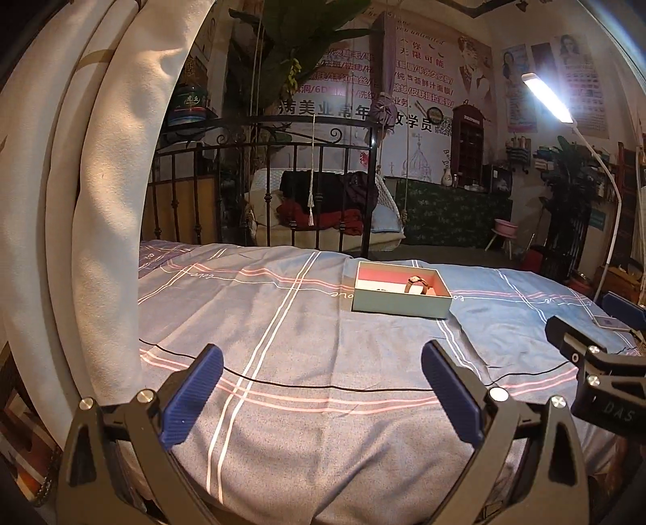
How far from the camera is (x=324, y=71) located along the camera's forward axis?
2.191 m

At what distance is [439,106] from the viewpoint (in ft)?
8.131

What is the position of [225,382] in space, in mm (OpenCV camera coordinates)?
(-120, 134, 267)

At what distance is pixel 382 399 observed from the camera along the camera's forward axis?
25.7 cm

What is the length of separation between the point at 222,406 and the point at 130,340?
12.8 centimetres

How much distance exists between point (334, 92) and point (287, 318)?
9.535 ft

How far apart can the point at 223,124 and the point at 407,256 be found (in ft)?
6.495

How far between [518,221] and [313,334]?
3630 millimetres

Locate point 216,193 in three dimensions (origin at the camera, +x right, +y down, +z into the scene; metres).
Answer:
(-0.482, -0.363, 1.005)

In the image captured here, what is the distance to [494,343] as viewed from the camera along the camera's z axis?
0.351m

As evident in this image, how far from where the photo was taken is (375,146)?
101.0 cm

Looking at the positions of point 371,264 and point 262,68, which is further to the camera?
point 262,68

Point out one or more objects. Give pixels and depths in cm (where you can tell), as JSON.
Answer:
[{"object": "watch", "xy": [418, 280]}, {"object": "bed", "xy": [323, 364], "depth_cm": 32.8}, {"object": "pale curtain", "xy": [89, 202]}]

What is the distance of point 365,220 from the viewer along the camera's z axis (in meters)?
1.150

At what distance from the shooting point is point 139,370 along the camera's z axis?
17.8 centimetres

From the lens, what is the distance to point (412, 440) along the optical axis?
0.199 m

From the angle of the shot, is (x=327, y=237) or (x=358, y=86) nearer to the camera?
(x=327, y=237)

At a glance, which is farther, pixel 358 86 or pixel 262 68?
pixel 358 86
